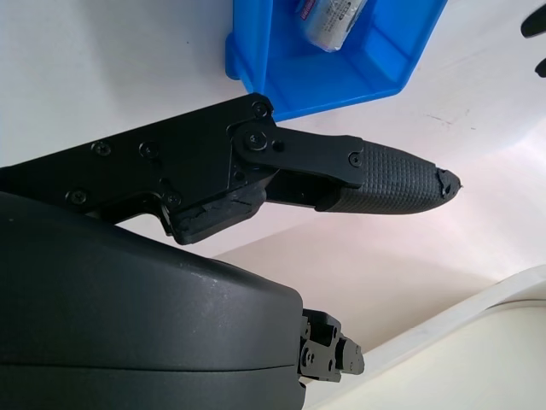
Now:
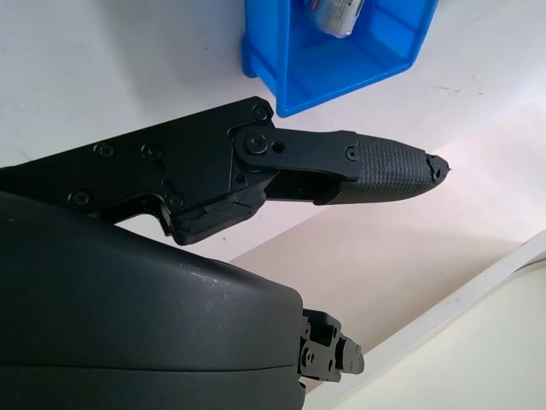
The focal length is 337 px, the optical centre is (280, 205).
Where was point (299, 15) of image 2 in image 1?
[290, 23]
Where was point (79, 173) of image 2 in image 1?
on the gripper
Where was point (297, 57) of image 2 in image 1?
[284, 66]
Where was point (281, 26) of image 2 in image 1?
[262, 29]
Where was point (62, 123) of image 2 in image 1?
[22, 99]
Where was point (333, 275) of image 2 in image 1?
[305, 290]
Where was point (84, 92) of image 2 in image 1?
[48, 70]
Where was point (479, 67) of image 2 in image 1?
[473, 101]
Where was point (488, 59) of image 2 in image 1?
[483, 95]
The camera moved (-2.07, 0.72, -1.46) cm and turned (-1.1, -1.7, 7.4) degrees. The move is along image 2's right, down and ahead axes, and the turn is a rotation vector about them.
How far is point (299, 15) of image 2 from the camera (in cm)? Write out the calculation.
Same point in image 1: (290, 23)
Lens distortion: small
Corrected for the turn = (290, 23) rotated by (1.1, 1.7, -7.4) degrees = (276, 14)
Shift in x = 276 − 299 = -23 px
Pixels from centre = 276 − 280 = -4 px
Depth = (focal length × move right − pixels from centre × move ahead) ÷ shift = (337 × (-2.07) − (-4) × (-1.46)) ÷ (-23) = (-697.59 − 5.84) ÷ (-23) = -703.43 ÷ (-23) = 30.6 cm
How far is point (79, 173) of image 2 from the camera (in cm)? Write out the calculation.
Same point in image 1: it moves with the camera, so can't triangulate
Depth ≈ 7.0 cm
